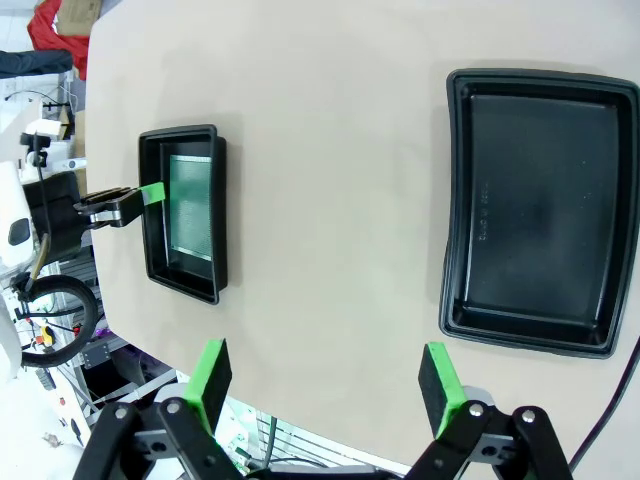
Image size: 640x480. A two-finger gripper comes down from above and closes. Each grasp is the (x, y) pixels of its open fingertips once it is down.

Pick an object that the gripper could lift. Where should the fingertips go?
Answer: [[194, 152], [196, 116]]

